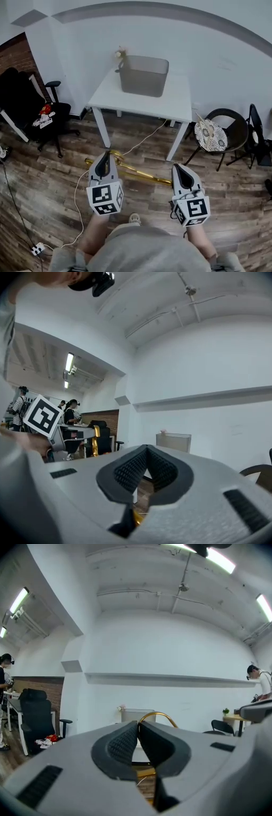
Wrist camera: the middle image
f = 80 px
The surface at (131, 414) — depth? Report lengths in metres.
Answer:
1.584 metres
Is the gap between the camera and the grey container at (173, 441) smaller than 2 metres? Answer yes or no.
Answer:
yes
